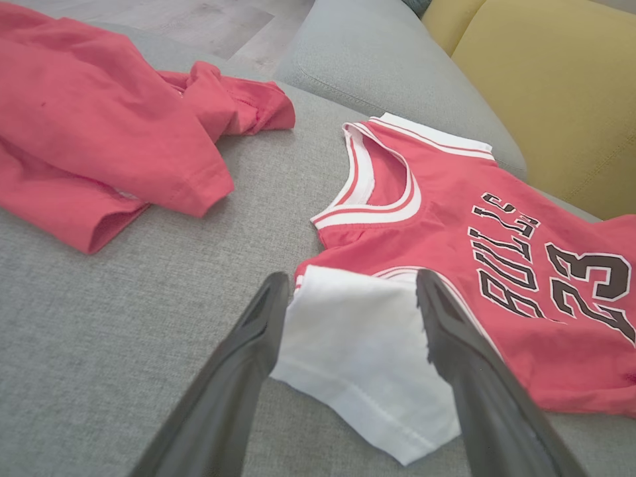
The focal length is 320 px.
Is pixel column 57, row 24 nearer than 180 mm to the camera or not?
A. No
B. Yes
A
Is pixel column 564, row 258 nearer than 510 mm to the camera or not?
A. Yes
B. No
A
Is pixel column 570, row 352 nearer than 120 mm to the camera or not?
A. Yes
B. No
B
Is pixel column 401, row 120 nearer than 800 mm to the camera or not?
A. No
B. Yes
B
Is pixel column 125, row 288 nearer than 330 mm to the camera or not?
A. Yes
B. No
A
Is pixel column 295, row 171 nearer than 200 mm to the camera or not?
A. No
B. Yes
A
